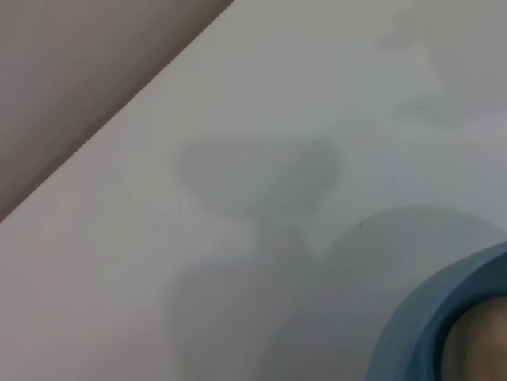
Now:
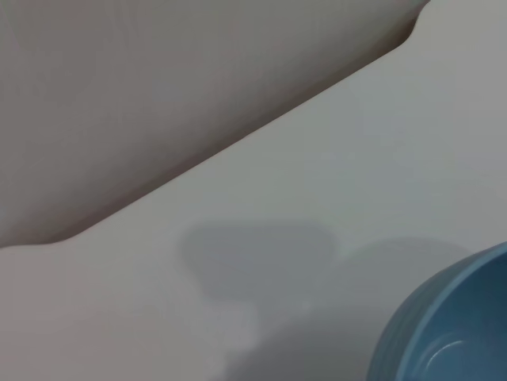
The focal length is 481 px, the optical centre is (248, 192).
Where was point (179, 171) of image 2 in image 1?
[83, 143]
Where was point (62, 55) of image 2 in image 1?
out of view
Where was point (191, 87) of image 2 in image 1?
[57, 58]
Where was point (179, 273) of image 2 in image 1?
[92, 257]
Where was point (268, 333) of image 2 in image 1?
[189, 297]
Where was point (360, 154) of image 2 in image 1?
[254, 91]
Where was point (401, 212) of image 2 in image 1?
[302, 144]
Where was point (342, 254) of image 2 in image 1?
[250, 201]
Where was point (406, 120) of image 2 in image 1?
[297, 42]
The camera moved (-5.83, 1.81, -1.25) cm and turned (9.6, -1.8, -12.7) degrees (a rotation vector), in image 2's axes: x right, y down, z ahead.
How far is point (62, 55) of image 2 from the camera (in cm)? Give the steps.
Match in image 1: out of view, so can't triangulate
Depth by eye ≈ 27.1 cm
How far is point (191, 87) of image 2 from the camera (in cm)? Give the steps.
Match in image 1: (57, 58)
Lens distortion: small
Corrected for the turn = (57, 58) rotated by (-9.6, 1.8, 12.7) degrees = (105, 107)
Parallax in x = 105 − 191 = -86 px
Pixels from centre = 105 − 248 = -143 px
Depth = (focal length × move right − pixels from centre × move ahead) ÷ parallax = (481 × (-5.83) − (-143) × (-1.25)) ÷ (-86) = (-2804.23 − 178.75) ÷ (-86) = -2982.98 ÷ (-86) = 34.7 cm
